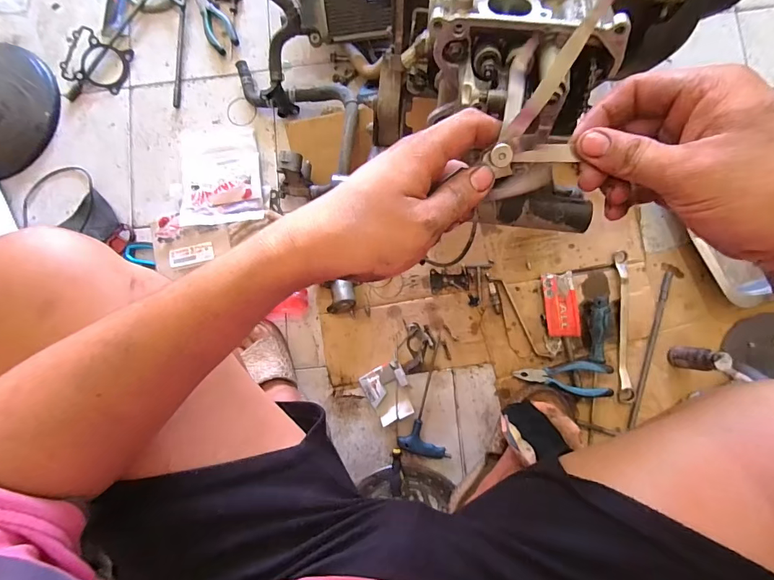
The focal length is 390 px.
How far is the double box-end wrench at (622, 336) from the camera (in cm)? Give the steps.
Edge pixels: (620, 251), (625, 403)
Physical size across the line of sight ~ 25.8 cm
Apparent size = sqrt((625 - 620)**2 + (403 - 251)**2) = 152 px
Distance from the camera = focal length * physical size / apparent size = 390 * 25.8 / 152 = 66.2 cm
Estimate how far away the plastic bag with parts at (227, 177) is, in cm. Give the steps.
Edge pixels: (222, 127), (222, 224)
Physical size across the line of sight ~ 18.4 cm
Apparent size = 224 - 127 = 97 px
Distance from the camera = focal length * physical size / apparent size = 390 * 18.4 / 97 = 74.0 cm
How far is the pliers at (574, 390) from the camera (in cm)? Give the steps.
Edge pixels: (512, 372), (610, 372)
Physical size across the line of sight ~ 16.6 cm
Apparent size = 610 - 512 = 98 px
Distance from the camera = focal length * physical size / apparent size = 390 * 16.6 / 98 = 66.1 cm
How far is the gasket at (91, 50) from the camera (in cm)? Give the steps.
Edge pixels: (65, 55), (129, 76)
Physical size across the line of sight ~ 13.7 cm
Apparent size = sqrt((129 - 65)**2 + (76 - 55)**2) = 67 px
Distance from the camera = focal length * physical size / apparent size = 390 * 13.7 / 67 = 79.7 cm
